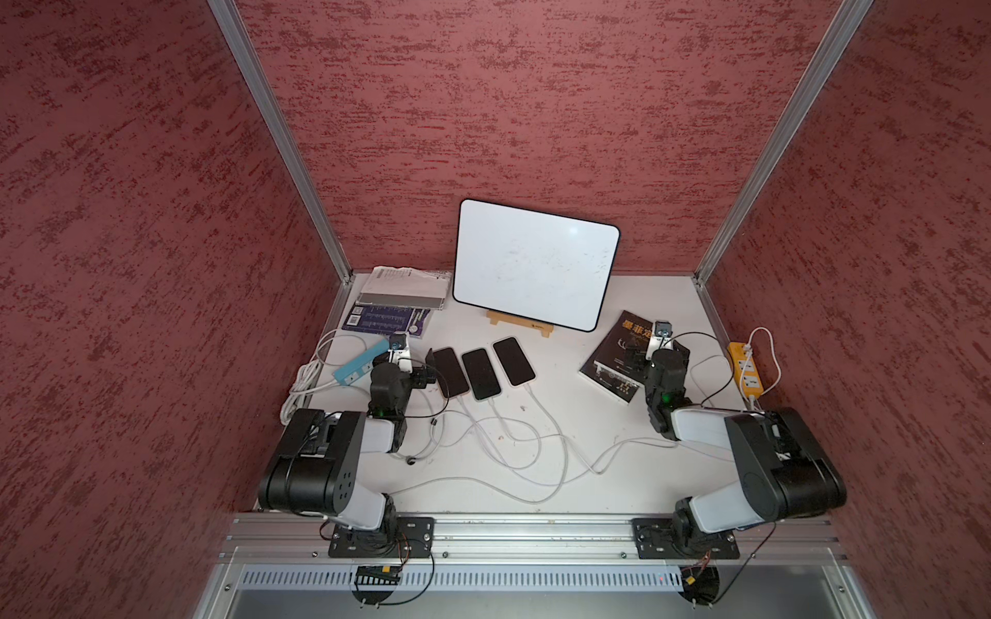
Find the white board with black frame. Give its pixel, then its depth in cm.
(549, 269), 98.3 cm
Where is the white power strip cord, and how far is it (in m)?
(748, 348), 1.016 m
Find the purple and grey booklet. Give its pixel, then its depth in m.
(395, 300), 1.113 m
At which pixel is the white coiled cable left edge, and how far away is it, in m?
(302, 386), 0.980 m
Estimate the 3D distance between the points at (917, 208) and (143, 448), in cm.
130.5
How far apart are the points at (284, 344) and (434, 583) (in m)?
0.648
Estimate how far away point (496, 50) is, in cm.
77.1
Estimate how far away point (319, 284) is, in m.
1.121
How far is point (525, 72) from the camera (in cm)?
80.5
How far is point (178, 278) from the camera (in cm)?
63.7
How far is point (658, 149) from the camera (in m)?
0.943
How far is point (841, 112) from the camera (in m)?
0.762
